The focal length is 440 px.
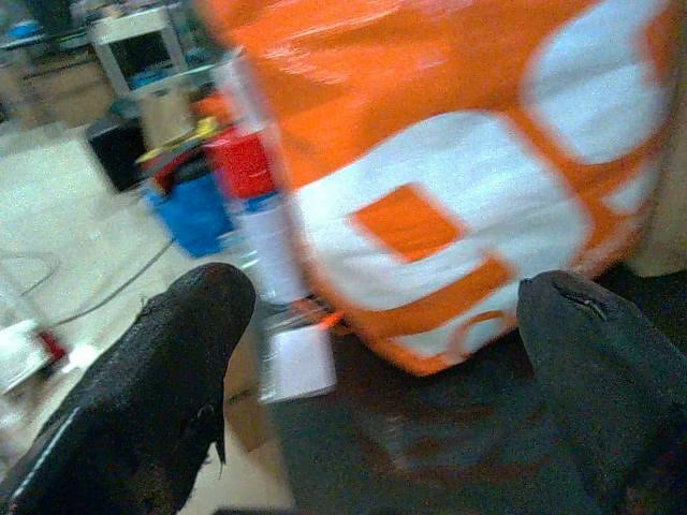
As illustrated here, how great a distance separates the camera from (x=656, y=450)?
62 millimetres

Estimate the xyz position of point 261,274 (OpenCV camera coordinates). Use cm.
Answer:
(-8.7, 1.7, 45.0)

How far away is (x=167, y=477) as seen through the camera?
6.6 centimetres

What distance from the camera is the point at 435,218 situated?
11.46 inches

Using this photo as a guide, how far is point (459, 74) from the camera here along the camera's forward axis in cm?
24.7

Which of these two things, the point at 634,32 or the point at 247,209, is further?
the point at 247,209

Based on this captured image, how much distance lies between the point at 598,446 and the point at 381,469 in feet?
0.91

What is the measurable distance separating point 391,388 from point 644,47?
11.83 inches

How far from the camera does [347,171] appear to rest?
0.908ft

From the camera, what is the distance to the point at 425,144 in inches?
10.50

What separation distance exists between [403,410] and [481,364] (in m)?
0.08

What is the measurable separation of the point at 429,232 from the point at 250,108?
0.15 metres

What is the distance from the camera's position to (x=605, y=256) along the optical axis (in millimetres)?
373

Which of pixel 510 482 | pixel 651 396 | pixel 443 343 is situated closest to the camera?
pixel 651 396

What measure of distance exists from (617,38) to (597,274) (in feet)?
0.65

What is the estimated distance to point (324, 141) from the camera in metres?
0.27

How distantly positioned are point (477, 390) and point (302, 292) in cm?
19.6

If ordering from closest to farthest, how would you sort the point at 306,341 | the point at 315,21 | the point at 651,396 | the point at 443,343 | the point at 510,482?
1. the point at 651,396
2. the point at 315,21
3. the point at 510,482
4. the point at 443,343
5. the point at 306,341

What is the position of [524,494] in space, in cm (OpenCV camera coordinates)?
(11.8, 15.7, 28.9)

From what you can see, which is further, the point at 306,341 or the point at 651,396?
the point at 306,341

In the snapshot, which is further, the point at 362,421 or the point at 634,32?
the point at 362,421

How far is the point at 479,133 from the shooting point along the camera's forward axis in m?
0.27

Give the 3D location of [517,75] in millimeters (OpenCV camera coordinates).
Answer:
(100, -106, 253)
